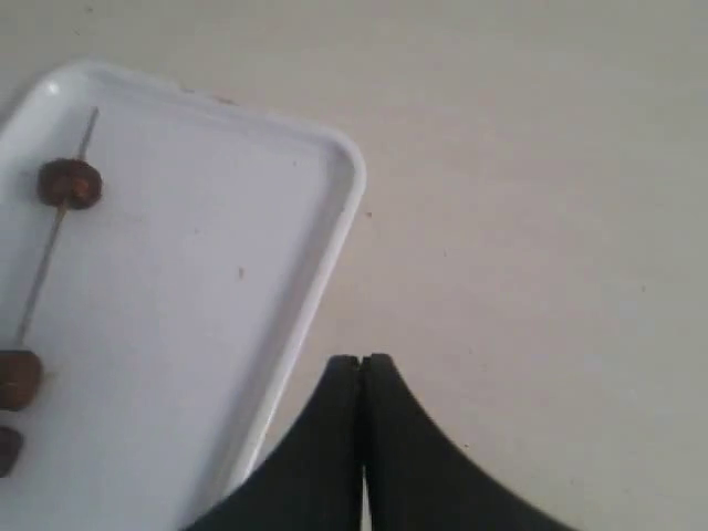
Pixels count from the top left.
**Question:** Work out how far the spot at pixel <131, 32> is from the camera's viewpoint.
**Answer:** 32.8 cm

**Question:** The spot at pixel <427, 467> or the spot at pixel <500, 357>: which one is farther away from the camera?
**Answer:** the spot at pixel <500, 357>

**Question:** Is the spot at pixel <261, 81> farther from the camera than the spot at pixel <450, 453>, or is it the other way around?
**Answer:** the spot at pixel <261, 81>

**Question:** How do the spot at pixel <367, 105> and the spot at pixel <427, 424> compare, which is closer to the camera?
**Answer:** the spot at pixel <427, 424>

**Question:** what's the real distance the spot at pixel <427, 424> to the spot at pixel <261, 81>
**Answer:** 26.0 cm

